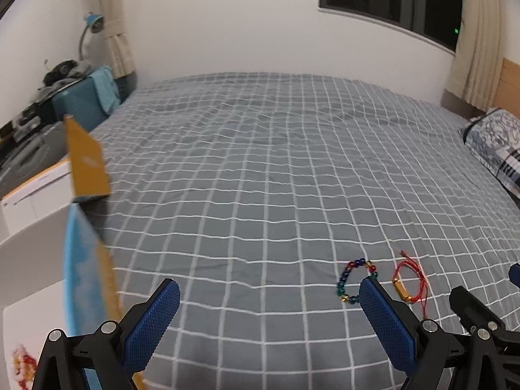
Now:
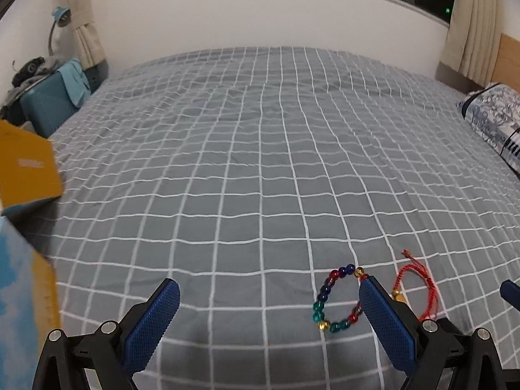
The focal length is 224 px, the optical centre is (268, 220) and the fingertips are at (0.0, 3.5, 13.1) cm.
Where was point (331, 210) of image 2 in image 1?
[347, 220]
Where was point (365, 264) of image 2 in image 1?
[372, 259]
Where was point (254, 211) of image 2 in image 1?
[291, 218]
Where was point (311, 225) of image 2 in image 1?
[333, 230]
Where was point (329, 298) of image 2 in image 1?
[347, 281]
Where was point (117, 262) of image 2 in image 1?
[181, 252]
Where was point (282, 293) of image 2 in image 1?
[315, 276]
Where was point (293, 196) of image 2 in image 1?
[319, 209]
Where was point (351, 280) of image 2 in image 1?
[362, 269]
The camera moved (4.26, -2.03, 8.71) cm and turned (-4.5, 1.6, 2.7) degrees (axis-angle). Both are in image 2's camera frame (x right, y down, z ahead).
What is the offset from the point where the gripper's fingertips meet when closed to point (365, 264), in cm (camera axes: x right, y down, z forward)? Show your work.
Match in image 1: (372, 259)
Lens distortion: small
With the camera's turn undone = (372, 259) rotated by (4.5, -1.6, -2.7) degrees = (365, 236)
Parallax in y = 236 - 264 = -28 px
Pixels from centre = 236 - 220 = 16 px
Depth = (focal length * move down - pixels from centre * move ahead) / parallax = (224 * (-2.03) - 16 * 8.71) / (-28) = (-454.72 - 139.36) / (-28) = -594.08 / (-28) = 21.2 cm
Right of the camera ≈ 9.9 cm
Down from the camera ≈ 4.5 cm
Offset = (right, down, depth) - fingertips = (9.9, 4.5, 21.2) - (0.0, 3.5, 13.1) = (9.9, 1.0, 8.1) cm
Would the fingertips close on that exact spot? no
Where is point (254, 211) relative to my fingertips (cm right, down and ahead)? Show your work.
Match in image 1: (291, 218)
Lens distortion: small
With the camera's turn undone = (291, 218) rotated by (4.5, -1.6, -2.7) degrees = (284, 199)
Parallax in x = 284 - 254 = 30 px
Pixels from centre = 284 - 268 = 16 px
Depth = (focal length * move right - pixels from centre * move ahead) / parallax = (224 * 4.26 - 16 * 8.71) / 30 = (954.24 - 139.36) / 30 = 814.88 / 30 = 27.2 cm
Right of the camera = (x - centre x) * depth / focal length = (254 - 268) * 27.2 / 224 = -1.7 cm
Down from the camera = (y - centre y) * depth / focal length = (211 - 220) * 27.2 / 224 = -1.1 cm
Offset = (right, down, depth) - fingertips = (-1.7, -1.1, 27.2) - (0.0, 3.5, 13.1) = (-1.7, -4.6, 14.1) cm
Would the fingertips close on that exact spot? no
